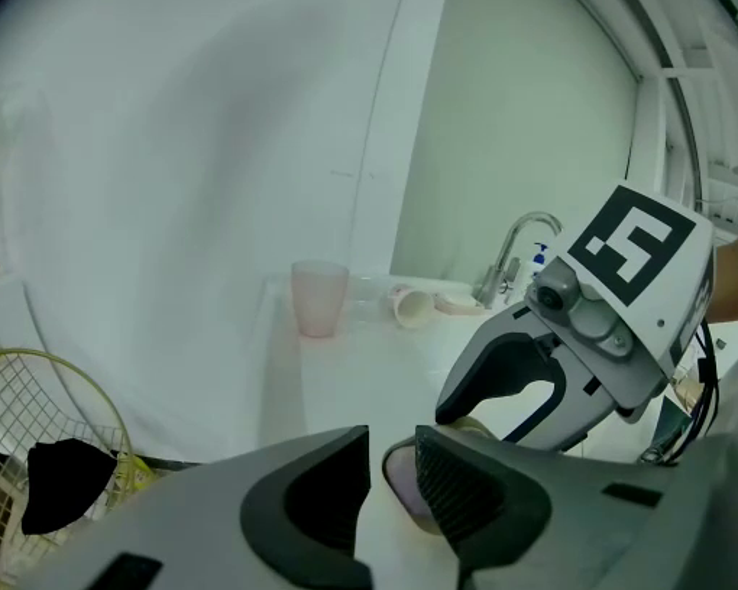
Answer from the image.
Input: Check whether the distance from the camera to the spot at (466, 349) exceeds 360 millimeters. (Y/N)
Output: N
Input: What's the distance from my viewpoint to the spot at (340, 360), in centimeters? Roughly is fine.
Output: Close to 27 centimeters.
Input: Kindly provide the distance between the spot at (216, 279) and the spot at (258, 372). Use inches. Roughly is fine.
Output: Approximately 13 inches.
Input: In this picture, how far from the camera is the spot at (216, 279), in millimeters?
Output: It's roughly 409 millimeters from the lens.
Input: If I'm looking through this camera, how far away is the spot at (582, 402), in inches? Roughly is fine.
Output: Estimated at 3 inches.
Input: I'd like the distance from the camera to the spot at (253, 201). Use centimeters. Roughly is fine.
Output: I'd estimate 38 centimeters.
